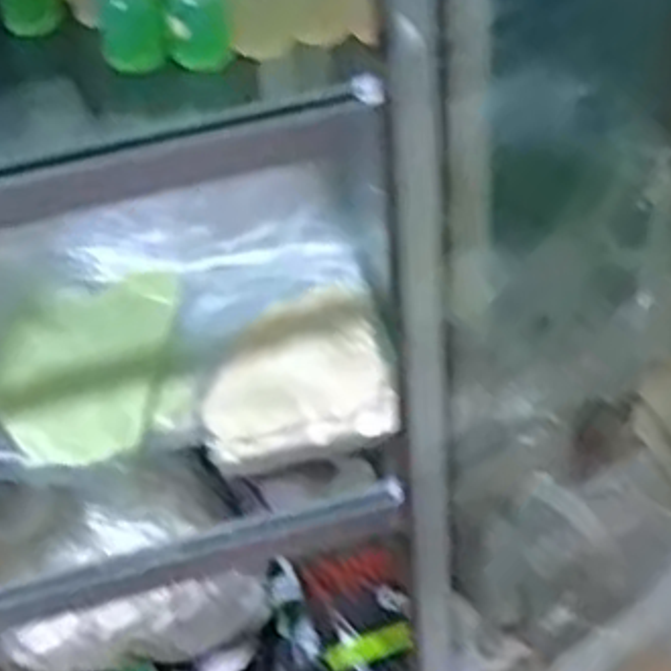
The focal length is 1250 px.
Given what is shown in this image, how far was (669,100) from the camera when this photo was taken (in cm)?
90.1

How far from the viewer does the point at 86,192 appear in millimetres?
447

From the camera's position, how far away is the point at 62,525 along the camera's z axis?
0.670m

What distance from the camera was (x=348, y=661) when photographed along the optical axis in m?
0.668

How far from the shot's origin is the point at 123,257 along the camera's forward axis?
661mm

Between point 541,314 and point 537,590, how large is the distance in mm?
183

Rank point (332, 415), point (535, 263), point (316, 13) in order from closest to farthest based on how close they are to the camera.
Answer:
point (316, 13)
point (332, 415)
point (535, 263)

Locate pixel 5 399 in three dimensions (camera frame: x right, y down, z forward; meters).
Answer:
(-0.165, 0.032, 0.616)

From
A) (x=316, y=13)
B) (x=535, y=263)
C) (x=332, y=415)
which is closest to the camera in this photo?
(x=316, y=13)

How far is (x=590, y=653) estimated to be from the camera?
0.764 m

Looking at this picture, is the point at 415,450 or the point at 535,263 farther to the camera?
the point at 535,263

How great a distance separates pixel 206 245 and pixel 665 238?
0.330 metres

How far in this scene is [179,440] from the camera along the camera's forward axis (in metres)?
0.610

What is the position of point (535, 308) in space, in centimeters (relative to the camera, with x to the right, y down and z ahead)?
(13.3, -1.9, 85.0)

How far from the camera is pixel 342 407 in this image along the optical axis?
60.9cm

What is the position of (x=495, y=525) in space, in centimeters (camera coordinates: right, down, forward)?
(9.8, 11.8, 79.2)

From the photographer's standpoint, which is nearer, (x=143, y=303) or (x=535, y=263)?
(x=143, y=303)

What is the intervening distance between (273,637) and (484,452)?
176 millimetres

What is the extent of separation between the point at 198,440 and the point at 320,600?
0.131 m

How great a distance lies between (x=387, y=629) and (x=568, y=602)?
14.4 cm

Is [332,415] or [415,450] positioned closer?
[415,450]

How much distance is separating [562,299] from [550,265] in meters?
0.026

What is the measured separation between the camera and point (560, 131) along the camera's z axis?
74.9 cm
